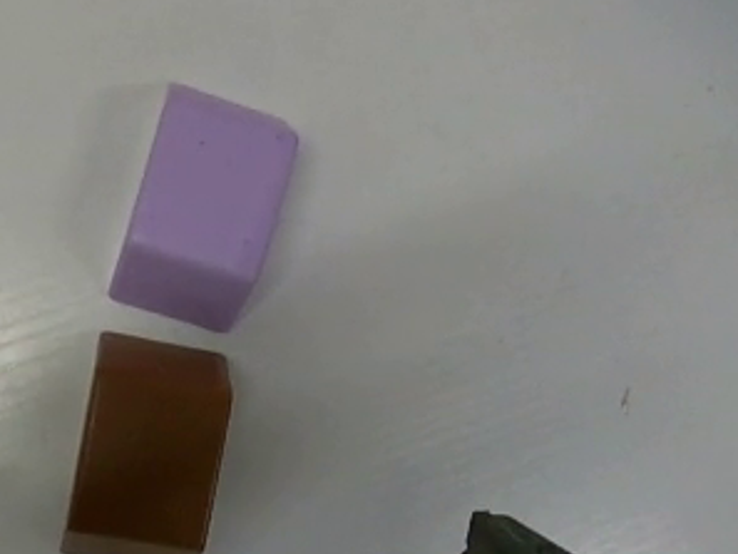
<question>Is the width of the purple block located at (x=212, y=199) shorter than 6 cm?</question>
<answer>Yes.</answer>
<question>Ignoring horizontal offset, is the purple block located at (x=212, y=199) down or up from the brown cuboid block located at (x=155, y=426) in the frame?</question>
<answer>Up.</answer>
<question>With the gripper camera fixed, should the brown cuboid block located at (x=155, y=426) be shifted right or left to centre it horizontally?</question>
<answer>Right.</answer>
